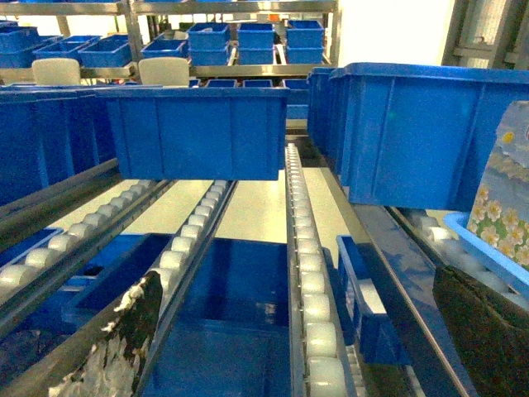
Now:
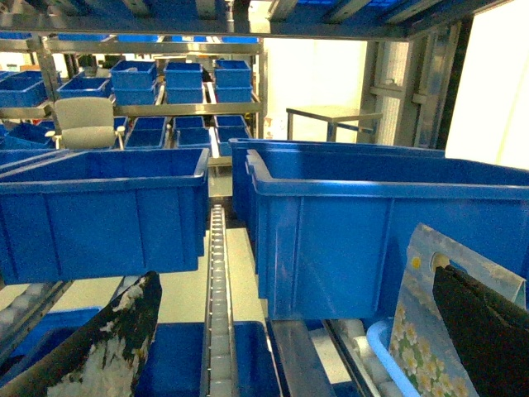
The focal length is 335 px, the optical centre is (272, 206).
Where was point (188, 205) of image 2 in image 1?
[274, 116]
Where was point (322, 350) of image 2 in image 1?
hidden
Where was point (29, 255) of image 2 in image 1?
[140, 155]
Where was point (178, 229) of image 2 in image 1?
[264, 139]
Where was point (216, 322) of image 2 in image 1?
[298, 211]
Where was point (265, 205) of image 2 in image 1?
[356, 90]
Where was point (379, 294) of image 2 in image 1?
[459, 186]
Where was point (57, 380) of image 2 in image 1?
on the gripper
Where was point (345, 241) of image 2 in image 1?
[430, 127]
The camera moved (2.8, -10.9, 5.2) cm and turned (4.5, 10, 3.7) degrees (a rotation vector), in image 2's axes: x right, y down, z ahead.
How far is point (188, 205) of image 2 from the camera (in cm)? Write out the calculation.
Same point in image 1: (274, 116)
Lens distortion: small
With the camera's turn undone = (274, 116) rotated by (-4.5, -10, -3.7) degrees = (210, 145)
Shift in y = 145 - 205 = -60 px
Pixels from centre = 145 - 206 = -61 px
Depth = (focal length * move down - pixels from centre * move ahead) / shift = (335 * (-10.9) - (-61) * 5.2) / (-60) = (-3651.5 - (-317.2)) / (-60) = -3334.3 / (-60) = 55.6 cm
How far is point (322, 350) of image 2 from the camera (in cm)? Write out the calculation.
Same point in image 1: hidden, so can't triangulate
Depth: about 40.0 cm
